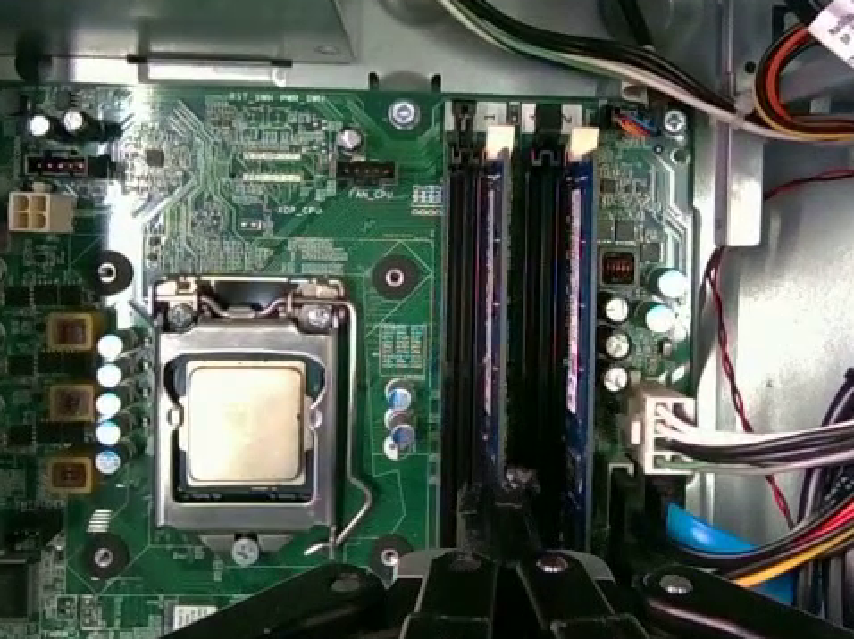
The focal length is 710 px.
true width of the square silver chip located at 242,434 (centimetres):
3
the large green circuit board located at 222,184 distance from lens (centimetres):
19
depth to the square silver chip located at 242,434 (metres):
0.18
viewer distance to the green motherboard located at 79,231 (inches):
7
